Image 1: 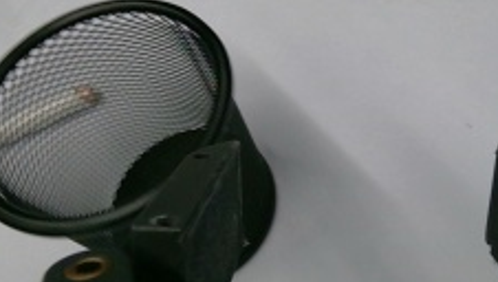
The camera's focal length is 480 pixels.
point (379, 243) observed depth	21.8 cm
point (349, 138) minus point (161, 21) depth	5.2 cm
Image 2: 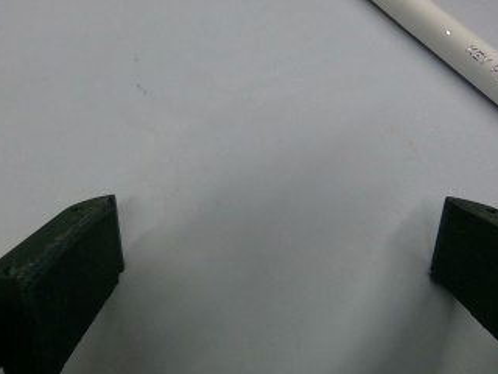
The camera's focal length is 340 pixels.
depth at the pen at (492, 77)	12.5 cm
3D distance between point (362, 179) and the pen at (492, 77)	6.6 cm
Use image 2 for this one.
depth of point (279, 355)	9.2 cm
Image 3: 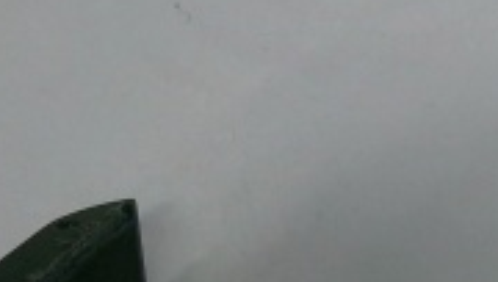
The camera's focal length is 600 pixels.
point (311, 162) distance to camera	11.6 cm
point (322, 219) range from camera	10.9 cm
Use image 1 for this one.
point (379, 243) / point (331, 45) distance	12.2 cm
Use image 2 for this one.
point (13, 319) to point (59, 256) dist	1.2 cm
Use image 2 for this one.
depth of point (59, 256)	6.2 cm
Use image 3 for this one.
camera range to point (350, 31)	13.0 cm
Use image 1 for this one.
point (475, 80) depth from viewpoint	24.7 cm
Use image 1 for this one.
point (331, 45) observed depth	27.9 cm
